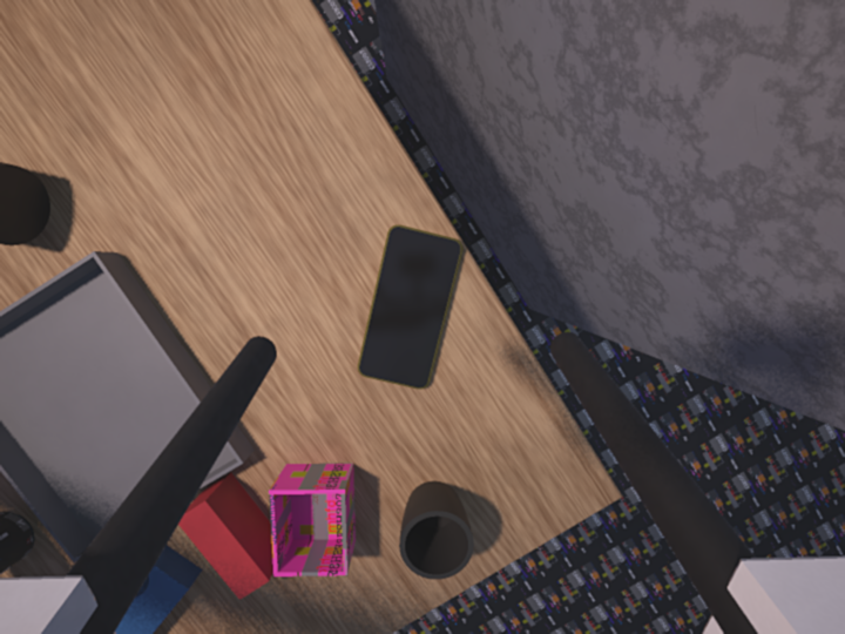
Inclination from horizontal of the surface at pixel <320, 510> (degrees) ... 0
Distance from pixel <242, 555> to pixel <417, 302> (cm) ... 27.2
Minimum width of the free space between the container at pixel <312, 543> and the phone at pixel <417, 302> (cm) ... 9.0
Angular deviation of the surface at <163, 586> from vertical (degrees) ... 90
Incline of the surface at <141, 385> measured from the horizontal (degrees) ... 0
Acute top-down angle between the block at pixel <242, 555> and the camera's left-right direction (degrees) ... 56
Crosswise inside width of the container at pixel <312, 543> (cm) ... 5.8
